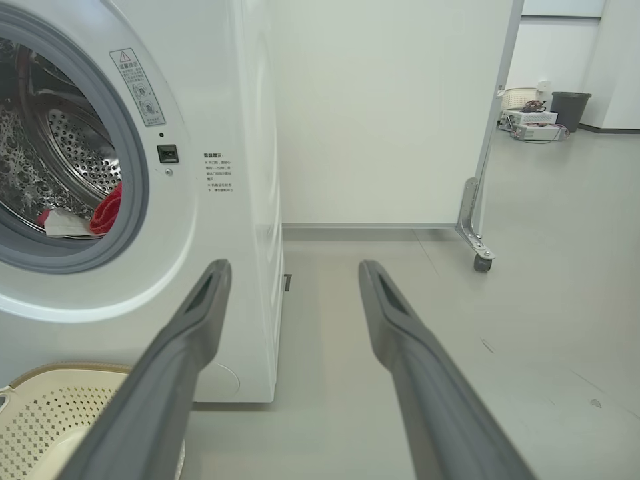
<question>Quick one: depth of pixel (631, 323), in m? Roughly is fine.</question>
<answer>The depth is 0.79 meters.</answer>
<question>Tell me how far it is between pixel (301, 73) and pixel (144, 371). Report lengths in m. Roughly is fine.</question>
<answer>Roughly 0.87 meters.</answer>
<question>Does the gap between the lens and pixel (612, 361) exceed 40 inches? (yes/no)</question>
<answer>no</answer>
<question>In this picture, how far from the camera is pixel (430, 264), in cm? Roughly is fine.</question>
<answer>98 centimeters.</answer>
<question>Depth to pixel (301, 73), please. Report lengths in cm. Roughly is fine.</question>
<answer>Its depth is about 81 centimeters.</answer>
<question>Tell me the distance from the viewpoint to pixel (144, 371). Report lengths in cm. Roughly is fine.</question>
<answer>Roughly 6 centimeters.</answer>
